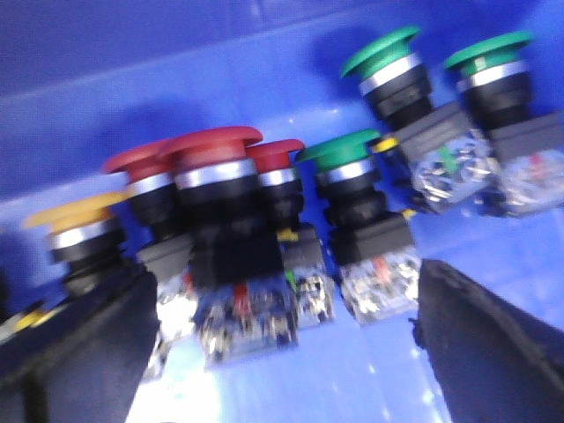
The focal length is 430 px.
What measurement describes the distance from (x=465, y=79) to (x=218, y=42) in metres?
0.117

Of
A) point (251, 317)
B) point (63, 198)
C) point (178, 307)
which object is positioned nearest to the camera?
point (251, 317)

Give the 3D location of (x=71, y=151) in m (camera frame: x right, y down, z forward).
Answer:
(-0.096, -0.019, 0.198)

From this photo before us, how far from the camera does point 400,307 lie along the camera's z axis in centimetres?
18.3

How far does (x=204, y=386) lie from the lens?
0.196 m

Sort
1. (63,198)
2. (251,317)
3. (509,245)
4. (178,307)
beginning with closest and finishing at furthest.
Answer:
(251,317) < (178,307) < (63,198) < (509,245)

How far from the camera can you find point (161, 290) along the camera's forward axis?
17.2 cm

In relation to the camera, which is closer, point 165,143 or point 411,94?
point 165,143

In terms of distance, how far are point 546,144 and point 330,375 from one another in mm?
142

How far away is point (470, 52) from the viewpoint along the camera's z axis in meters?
0.194

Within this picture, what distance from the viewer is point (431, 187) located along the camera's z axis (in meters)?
0.189

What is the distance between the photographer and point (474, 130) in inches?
7.51

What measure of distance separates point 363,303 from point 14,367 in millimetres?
143

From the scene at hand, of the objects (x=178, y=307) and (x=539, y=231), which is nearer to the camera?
(x=178, y=307)

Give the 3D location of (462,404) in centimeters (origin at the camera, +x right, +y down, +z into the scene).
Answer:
(3.6, 4.3, 8.8)

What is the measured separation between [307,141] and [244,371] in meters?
0.111

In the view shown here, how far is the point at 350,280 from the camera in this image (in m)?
0.182

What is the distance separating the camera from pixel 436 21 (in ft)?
0.720

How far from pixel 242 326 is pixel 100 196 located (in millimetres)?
76

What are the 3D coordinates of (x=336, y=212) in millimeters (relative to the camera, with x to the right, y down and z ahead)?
(23, 9, 186)

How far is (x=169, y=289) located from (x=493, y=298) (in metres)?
0.125

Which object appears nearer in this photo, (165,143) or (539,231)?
(165,143)

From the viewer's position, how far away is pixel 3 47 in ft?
0.643
